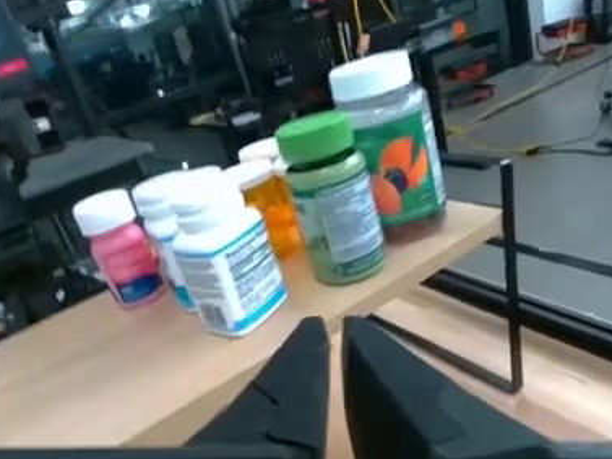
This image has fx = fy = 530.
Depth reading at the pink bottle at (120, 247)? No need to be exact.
362 mm.
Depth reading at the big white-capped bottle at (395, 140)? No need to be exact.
328 mm.
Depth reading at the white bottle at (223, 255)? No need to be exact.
284 mm.
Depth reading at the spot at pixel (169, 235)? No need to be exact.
325 mm.
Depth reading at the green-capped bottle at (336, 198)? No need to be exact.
305 mm.
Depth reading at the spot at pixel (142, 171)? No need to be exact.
1116 mm.
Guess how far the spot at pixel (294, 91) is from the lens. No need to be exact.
2471 mm.
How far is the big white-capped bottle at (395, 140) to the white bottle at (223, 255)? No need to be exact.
129 mm.
